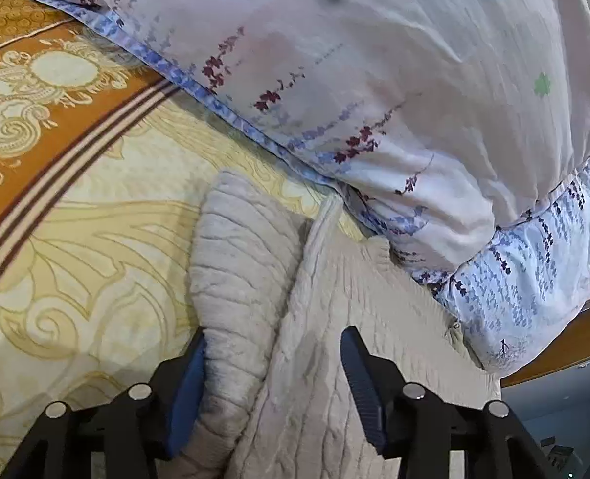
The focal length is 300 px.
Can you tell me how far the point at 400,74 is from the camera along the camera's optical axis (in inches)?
5.90

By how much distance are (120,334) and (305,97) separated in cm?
15.7

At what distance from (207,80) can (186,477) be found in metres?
0.206

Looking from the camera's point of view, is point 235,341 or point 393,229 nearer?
point 235,341

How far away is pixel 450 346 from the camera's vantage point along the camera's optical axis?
31.8 centimetres

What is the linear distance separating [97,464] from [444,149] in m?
0.275

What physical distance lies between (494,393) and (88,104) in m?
0.771

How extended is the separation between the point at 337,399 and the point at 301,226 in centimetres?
9.5

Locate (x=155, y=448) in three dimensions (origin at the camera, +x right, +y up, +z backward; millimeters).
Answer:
(-34, -52, -56)

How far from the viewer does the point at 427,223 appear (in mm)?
244

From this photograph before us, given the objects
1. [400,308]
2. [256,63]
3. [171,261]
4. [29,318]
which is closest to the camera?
[29,318]

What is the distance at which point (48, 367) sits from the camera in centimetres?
6.9

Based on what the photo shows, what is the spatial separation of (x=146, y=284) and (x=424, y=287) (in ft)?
1.037

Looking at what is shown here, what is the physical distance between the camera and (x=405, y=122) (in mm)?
184

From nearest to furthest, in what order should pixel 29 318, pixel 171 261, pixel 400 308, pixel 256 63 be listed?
pixel 29 318, pixel 171 261, pixel 256 63, pixel 400 308

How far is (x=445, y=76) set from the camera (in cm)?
14.7

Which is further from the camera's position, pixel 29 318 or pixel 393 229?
pixel 393 229

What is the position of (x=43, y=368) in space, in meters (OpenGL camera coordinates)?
(-0.085, -0.042, -0.068)

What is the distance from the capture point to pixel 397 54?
0.457 ft

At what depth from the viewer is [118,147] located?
12.6 cm

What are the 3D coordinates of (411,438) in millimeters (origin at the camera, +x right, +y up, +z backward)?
(30, -49, -60)

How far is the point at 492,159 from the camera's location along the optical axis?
212mm

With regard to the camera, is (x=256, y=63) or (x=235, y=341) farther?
(x=256, y=63)
